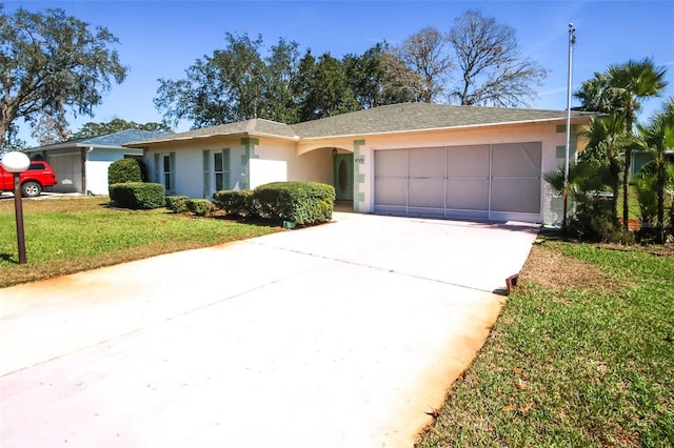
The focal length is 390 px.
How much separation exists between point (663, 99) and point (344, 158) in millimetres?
11869

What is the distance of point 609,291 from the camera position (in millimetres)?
4965

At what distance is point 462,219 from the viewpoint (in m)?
12.3

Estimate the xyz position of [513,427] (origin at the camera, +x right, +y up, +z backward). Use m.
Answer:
(1.07, -1.23, -2.36)

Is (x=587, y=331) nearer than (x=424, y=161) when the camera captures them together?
Yes

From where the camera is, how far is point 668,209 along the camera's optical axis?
825 cm

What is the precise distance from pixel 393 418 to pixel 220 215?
1183cm

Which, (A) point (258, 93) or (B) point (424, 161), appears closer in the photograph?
(B) point (424, 161)

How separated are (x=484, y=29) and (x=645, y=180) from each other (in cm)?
2737

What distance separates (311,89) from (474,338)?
34.5m

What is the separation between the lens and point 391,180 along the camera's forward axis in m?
13.9

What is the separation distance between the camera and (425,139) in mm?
12688

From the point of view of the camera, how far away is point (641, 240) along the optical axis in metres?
8.05

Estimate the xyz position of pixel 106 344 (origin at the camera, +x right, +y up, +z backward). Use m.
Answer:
(-2.07, -1.09, -3.51)

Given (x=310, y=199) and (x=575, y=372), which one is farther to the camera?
(x=310, y=199)

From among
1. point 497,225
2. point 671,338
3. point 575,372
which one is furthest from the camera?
point 497,225

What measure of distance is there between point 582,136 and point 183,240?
10.3 metres

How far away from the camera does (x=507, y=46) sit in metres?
30.6

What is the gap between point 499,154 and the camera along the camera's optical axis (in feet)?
38.5

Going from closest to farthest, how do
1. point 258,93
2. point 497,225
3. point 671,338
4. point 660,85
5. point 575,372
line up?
point 575,372
point 671,338
point 660,85
point 497,225
point 258,93

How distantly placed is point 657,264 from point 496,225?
15.2 feet

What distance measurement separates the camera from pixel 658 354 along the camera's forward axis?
127 inches

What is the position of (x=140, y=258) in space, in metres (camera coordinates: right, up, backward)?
(-3.45, -0.60, -6.85)
